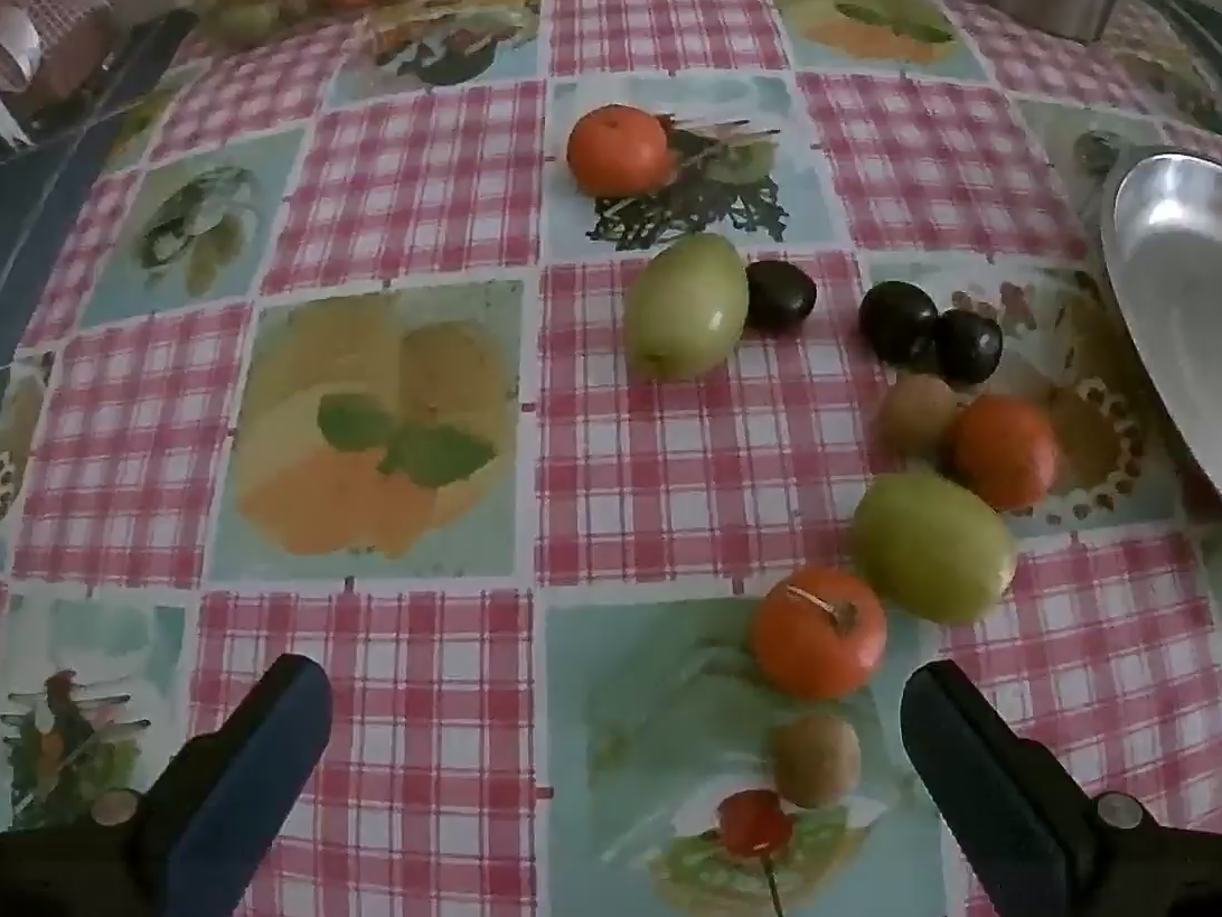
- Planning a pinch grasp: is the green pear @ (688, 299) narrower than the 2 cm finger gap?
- Nope.
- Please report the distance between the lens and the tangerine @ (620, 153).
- 24.5 cm.
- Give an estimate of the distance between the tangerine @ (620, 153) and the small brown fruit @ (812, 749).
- 21.5 cm.
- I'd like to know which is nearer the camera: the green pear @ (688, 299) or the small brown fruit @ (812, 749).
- The small brown fruit.
